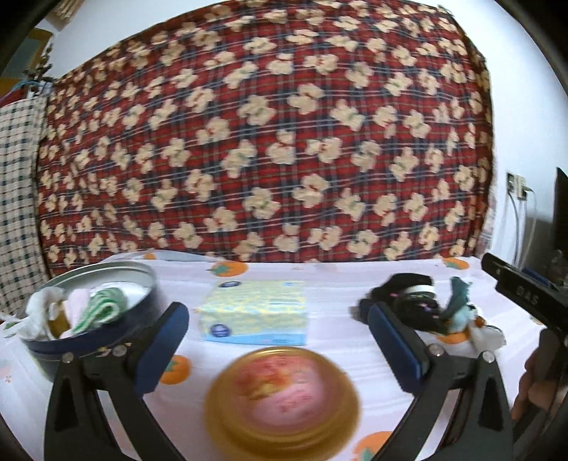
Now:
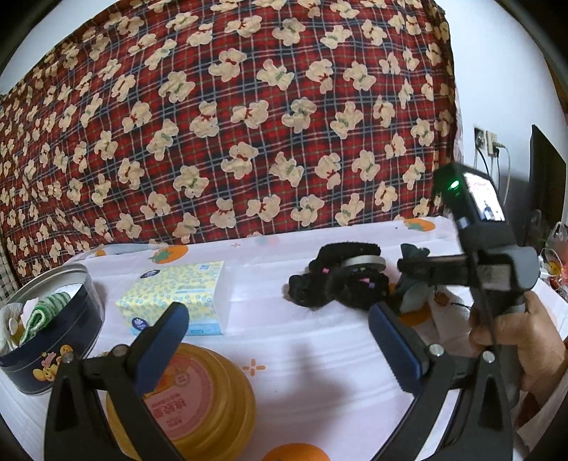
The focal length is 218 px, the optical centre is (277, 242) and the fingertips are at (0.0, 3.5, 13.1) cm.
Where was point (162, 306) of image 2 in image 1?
[255, 315]
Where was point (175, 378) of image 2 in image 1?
[294, 376]
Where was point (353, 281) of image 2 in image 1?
[414, 305]
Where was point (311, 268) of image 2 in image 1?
[373, 294]
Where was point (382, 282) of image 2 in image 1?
[434, 307]
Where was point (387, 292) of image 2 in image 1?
[438, 315]
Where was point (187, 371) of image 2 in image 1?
[305, 370]
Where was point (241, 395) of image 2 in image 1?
[353, 392]
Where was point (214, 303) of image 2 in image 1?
[307, 316]
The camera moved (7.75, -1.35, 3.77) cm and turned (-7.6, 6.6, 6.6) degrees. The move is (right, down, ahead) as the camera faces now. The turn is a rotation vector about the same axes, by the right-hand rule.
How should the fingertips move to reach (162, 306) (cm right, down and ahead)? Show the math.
In image 1: (255, 315)
Lens distortion: too large to triangulate
Depth ≈ 20.0 cm
Right of the camera ≈ -12.1 cm
Down from the camera ≈ 6.7 cm
From the fingertips = (right, down, depth) - fingertips = (-12.1, 6.7, 20.0) - (0.0, 3.5, 13.1) = (-12.1, 3.2, 6.9) cm
Would the fingertips close on that exact spot? no
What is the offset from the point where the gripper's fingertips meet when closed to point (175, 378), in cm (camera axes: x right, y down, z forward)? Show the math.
In image 1: (294, 376)
Lens distortion: too large to triangulate
Depth ≈ 11.7 cm
Right of the camera ≈ -7.1 cm
Down from the camera ≈ 9.4 cm
From the fingertips = (right, down, depth) - fingertips = (-7.1, 9.4, 11.7) - (0.0, 3.5, 13.1) = (-7.1, 5.9, -1.4) cm
Would the fingertips close on that exact spot? no
